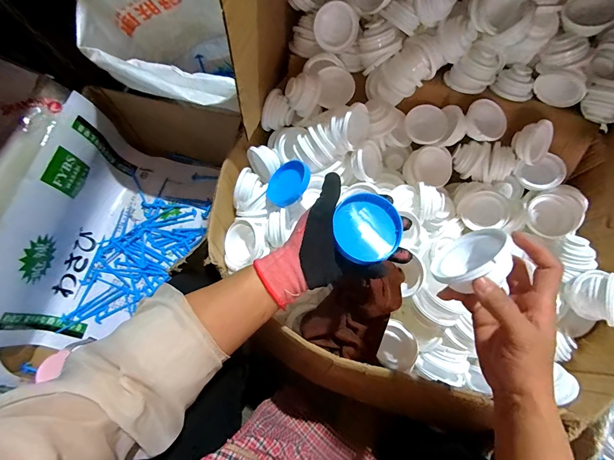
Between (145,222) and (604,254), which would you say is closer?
(604,254)

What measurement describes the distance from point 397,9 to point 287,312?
0.52 m

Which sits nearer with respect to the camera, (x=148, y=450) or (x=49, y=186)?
(x=148, y=450)

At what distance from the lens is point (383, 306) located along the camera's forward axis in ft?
1.49

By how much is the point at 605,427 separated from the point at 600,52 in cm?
54.2

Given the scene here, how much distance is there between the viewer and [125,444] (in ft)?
0.96

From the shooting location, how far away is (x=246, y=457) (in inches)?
16.27

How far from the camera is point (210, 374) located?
0.33m

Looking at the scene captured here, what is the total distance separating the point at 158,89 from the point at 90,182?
12.66 inches

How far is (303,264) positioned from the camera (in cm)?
34.3

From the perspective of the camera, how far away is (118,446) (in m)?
0.29

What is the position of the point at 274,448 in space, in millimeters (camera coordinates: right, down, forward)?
(-44, 302, 440)

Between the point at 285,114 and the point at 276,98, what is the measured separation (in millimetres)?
30

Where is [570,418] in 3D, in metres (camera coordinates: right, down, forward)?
(0.332, 0.237, 0.401)

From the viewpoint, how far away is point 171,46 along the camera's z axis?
2.808ft

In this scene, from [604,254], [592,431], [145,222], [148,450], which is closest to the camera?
[148,450]

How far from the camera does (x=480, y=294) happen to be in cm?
27.1

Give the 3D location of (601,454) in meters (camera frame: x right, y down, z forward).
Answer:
(0.377, 0.289, 0.409)

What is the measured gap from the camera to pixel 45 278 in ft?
2.35

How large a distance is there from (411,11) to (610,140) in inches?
15.56

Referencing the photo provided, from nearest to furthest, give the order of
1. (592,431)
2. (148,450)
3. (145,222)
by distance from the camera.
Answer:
(148,450) < (592,431) < (145,222)

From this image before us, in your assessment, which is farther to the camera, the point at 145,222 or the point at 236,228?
the point at 145,222

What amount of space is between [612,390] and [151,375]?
564mm
